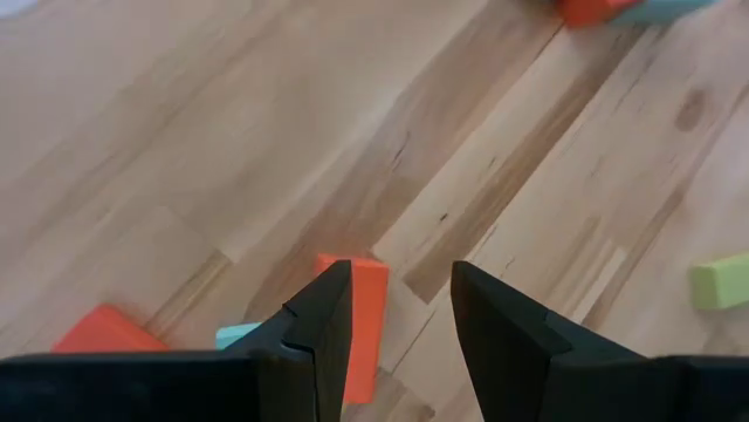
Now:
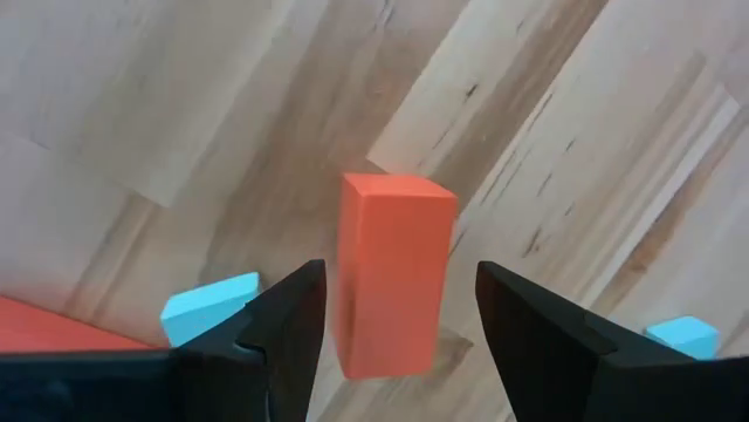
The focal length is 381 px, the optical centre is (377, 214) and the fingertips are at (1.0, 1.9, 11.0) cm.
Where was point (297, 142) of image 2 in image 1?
[328, 234]
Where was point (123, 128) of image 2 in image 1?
[224, 209]
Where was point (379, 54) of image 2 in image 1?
[387, 187]
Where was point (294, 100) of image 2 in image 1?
[330, 207]
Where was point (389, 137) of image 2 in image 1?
[387, 239]
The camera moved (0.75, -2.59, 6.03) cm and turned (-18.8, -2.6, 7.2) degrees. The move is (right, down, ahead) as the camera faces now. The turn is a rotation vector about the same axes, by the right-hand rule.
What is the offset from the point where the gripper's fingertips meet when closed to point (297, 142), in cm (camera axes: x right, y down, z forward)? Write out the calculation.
Same point in image 1: (328, 234)
Lens distortion: small
Without the rotation = (328, 234) rotated by (18.8, 2.6, -7.2) degrees = (339, 112)
Parallax in x = 339 − 297 = 42 px
Pixels from centre = 339 − 377 = -38 px
Depth = (focal length × move right − pixels from centre × move ahead) / parallax = (381 × 0.75 − (-38) × 6.03) / 42 = (285.75 − (-229.14)) / 42 = 514.89 / 42 = 12.3 cm
Right of the camera = (x − centre x) × depth / focal length = (297 − 377) × 12.3 / 381 = -2.6 cm
Down from the camera = (y − centre y) × depth / focal length = (142 − 214) × 12.3 / 381 = -2.3 cm
Offset = (right, down, depth) − fingertips = (-2.6, -2.3, 12.3) − (1.0, 1.9, 11.0) = (-3.6, -4.2, 1.3) cm
If I closed now, would that point be between the fingertips? no
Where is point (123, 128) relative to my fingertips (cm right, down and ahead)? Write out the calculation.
Same point in image 1: (224, 209)
Lens distortion: small
Without the rotation = (224, 209) rotated by (18.8, 2.6, -7.2) degrees = (229, 100)
Parallax in x = 229 − 123 = 106 px
Pixels from centre = 229 − 377 = -148 px
Depth = (focal length × move right − pixels from centre × move ahead) / parallax = (381 × 0.75 − (-148) × 6.03) / 106 = (285.75 − (-892.44)) / 106 = 1178.19 / 106 = 11.1 cm
Right of the camera = (x − centre x) × depth / focal length = (123 − 377) × 11.1 / 381 = -7.4 cm
Down from the camera = (y − centre y) × depth / focal length = (128 − 214) × 11.1 / 381 = -2.5 cm
Offset = (right, down, depth) − fingertips = (-7.4, -2.5, 11.1) − (1.0, 1.9, 11.0) = (-8.4, -4.4, 0.1) cm
If I closed now, would that point be between the fingertips? no
